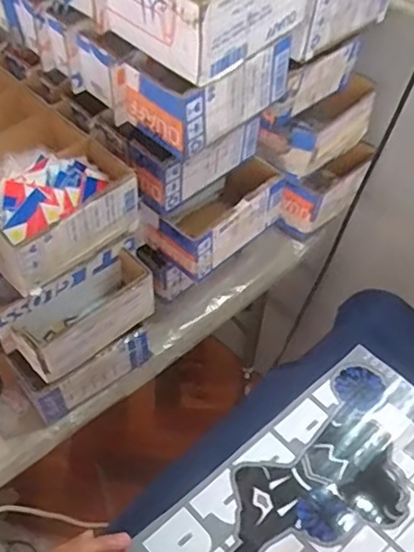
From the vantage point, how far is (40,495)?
1.375 m

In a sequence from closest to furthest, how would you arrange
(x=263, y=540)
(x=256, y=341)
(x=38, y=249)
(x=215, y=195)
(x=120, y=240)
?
(x=263, y=540) → (x=38, y=249) → (x=120, y=240) → (x=215, y=195) → (x=256, y=341)

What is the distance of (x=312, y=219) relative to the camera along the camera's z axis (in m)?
0.847

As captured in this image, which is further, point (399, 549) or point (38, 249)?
point (38, 249)

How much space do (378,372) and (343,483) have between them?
0.128 meters

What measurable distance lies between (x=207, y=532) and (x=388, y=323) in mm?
300

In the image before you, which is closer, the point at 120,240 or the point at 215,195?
the point at 120,240

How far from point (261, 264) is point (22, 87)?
39.1cm

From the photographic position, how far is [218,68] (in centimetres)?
56.8

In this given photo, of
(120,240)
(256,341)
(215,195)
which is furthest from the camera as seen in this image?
(256,341)

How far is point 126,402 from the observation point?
147.5cm

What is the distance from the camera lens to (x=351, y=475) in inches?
20.36

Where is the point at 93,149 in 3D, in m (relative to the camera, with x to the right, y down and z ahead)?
(-0.123, -0.136, 0.641)

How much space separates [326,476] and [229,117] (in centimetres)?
36.6

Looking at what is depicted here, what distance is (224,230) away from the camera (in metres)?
0.701

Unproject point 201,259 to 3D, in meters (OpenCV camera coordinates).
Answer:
(-0.008, -0.018, 0.695)

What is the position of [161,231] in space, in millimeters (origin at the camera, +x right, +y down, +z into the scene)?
(-55, -51, 694)

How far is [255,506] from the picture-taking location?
1.620ft

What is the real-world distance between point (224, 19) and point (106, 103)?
18.0cm

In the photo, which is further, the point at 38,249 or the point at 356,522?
the point at 38,249

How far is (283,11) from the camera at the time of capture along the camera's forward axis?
0.594 meters

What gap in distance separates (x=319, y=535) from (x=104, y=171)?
16.90 inches

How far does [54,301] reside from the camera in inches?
25.20
